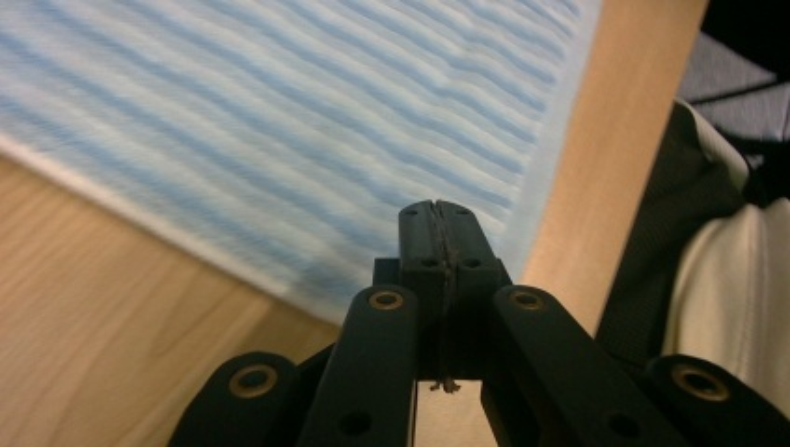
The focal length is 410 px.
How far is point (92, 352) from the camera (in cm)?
11.9
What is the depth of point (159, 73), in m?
0.154
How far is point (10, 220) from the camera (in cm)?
12.6
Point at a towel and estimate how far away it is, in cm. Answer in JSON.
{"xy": [280, 120], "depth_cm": 15.9}
